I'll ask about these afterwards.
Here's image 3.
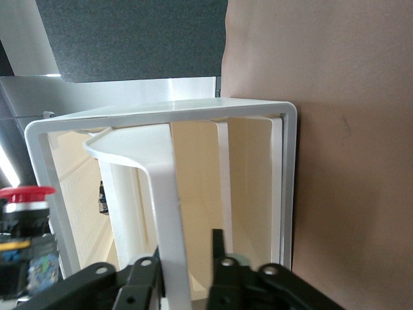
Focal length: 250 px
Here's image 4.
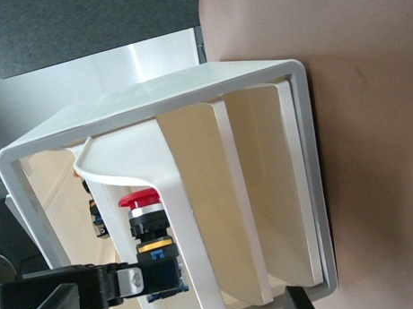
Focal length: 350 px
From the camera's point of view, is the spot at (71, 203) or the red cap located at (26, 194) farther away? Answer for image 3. I think the spot at (71, 203).
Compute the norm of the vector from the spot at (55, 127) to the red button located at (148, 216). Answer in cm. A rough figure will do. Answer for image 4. It comes to 12 centimetres.
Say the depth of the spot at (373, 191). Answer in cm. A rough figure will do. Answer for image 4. Its depth is about 28 centimetres.
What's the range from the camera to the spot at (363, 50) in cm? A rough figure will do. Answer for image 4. Around 25 centimetres.
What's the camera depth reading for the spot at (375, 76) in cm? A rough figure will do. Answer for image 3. Depth: 18 centimetres.
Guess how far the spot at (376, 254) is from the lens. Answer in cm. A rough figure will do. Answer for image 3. Close to 19 centimetres.
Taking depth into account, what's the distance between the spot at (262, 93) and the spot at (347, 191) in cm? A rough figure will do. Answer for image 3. Close to 23 centimetres.
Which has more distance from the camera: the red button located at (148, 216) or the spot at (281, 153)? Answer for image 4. The spot at (281, 153) is the farther one.
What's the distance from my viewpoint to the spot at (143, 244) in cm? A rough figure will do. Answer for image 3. It's 33 centimetres away.
